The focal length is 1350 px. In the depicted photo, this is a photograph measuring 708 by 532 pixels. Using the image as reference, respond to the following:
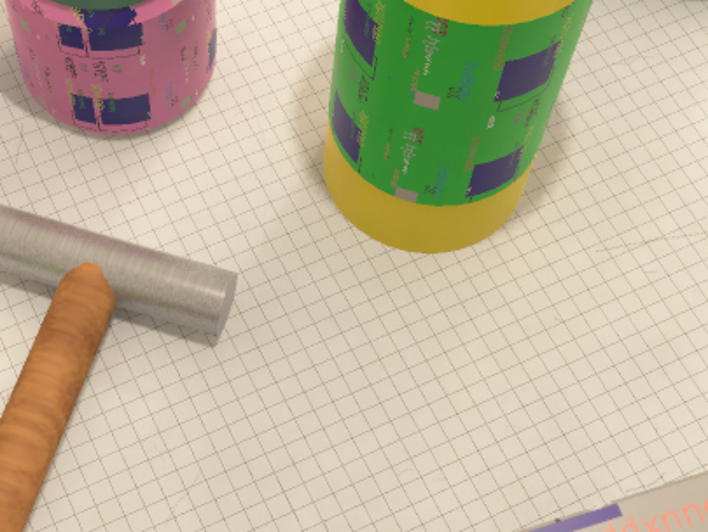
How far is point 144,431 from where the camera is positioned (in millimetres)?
530

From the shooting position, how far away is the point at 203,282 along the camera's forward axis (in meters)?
0.533

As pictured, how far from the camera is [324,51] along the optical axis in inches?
24.49

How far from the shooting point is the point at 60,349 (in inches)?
20.32

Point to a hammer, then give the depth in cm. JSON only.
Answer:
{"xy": [14, 466], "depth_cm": 49.3}

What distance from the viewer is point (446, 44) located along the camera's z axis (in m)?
0.451

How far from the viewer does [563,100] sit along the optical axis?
0.619m

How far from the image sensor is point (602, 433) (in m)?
0.546

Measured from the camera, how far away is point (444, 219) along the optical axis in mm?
552
